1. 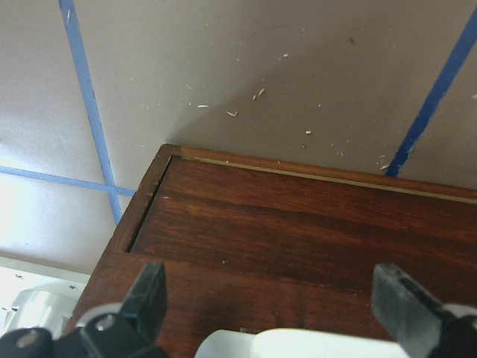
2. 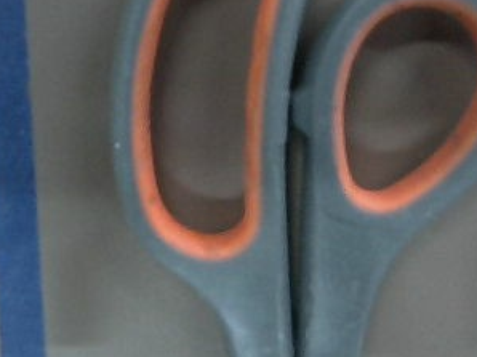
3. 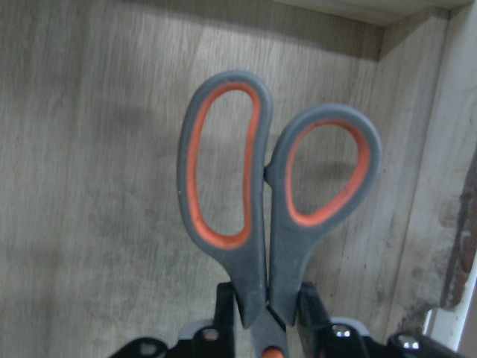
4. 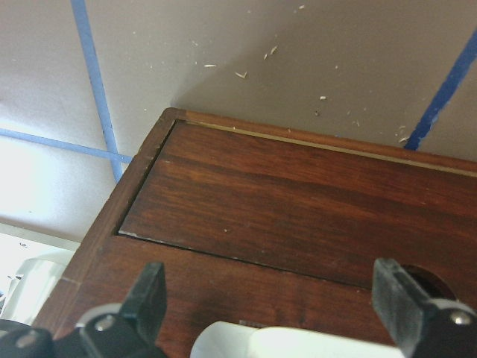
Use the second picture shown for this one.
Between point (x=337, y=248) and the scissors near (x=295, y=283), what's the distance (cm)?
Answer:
1.2 cm
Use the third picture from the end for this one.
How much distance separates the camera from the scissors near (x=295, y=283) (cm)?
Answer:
15.6 cm
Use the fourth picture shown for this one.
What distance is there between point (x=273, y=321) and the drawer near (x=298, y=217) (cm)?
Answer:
6.0 cm
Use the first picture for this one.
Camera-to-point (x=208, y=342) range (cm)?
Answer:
17.1 cm
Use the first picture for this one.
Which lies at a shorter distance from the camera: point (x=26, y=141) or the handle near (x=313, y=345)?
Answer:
the handle near (x=313, y=345)
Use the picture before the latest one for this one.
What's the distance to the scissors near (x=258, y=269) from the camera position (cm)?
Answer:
14.2 cm
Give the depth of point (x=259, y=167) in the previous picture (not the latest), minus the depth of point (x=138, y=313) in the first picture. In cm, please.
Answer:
2.8 cm
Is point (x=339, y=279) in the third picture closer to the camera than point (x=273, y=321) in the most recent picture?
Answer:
no
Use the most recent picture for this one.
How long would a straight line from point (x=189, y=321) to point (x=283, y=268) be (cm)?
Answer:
5.3 cm
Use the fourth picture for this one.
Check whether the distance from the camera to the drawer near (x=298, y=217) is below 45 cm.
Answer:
yes
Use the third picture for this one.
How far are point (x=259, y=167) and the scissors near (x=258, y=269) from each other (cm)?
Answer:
4.2 cm
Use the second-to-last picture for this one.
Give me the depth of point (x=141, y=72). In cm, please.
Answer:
16.9 cm
